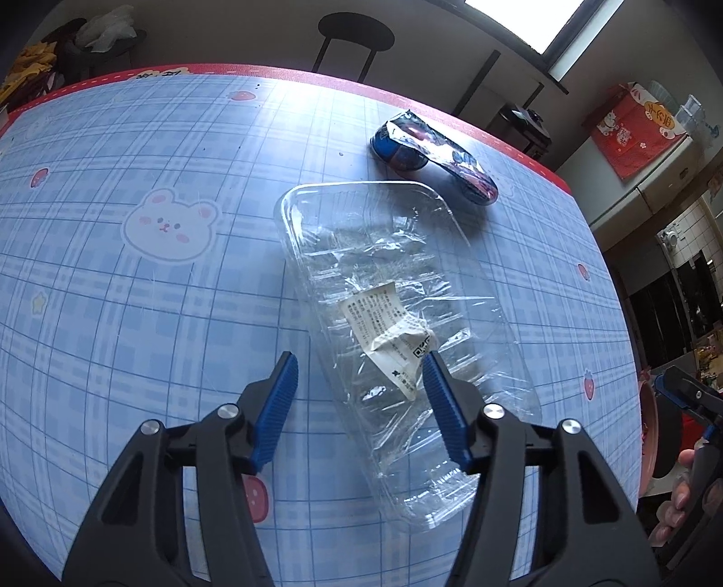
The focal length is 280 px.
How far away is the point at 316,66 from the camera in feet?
2.234

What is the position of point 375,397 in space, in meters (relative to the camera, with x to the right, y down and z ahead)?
(0.007, 0.050, 0.124)

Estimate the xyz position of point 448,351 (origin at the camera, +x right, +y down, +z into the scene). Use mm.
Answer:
(51, 36, 157)

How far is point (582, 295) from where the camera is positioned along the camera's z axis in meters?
0.253

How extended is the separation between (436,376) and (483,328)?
92mm

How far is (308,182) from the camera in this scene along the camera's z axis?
0.181 metres

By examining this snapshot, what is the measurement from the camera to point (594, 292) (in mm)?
272

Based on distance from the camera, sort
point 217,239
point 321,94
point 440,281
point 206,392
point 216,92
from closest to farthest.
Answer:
point 206,392
point 217,239
point 440,281
point 216,92
point 321,94

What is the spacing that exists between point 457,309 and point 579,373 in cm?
15.9

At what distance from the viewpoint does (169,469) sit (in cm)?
5.2

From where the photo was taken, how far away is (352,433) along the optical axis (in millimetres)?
120

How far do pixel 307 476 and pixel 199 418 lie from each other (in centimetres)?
5.6

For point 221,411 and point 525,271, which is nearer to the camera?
point 221,411

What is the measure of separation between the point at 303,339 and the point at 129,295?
100 mm

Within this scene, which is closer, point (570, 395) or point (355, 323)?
point (355, 323)

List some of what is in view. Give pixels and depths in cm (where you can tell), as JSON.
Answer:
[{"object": "snack wrapper", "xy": [434, 156]}, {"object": "clear plastic tray", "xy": [389, 289]}, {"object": "checked tablecloth", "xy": [136, 294], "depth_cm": 11.1}]

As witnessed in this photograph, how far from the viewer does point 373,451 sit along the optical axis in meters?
0.117

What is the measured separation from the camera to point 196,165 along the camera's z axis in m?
0.157
